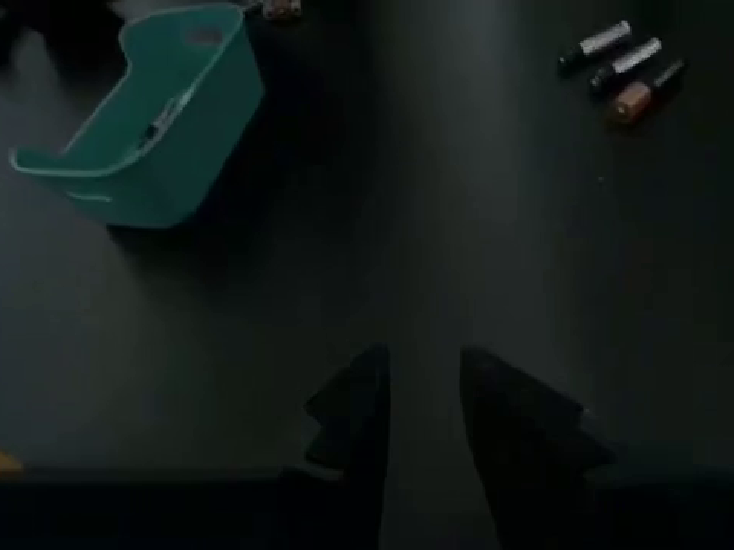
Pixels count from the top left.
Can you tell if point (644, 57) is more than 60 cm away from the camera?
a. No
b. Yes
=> a
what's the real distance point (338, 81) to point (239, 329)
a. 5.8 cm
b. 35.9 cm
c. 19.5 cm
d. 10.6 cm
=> c
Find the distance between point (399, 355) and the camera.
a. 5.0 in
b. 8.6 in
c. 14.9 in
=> b
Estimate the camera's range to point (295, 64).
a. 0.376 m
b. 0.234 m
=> a
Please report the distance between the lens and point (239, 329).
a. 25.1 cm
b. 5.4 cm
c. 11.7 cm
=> a
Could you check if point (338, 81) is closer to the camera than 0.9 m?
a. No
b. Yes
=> b
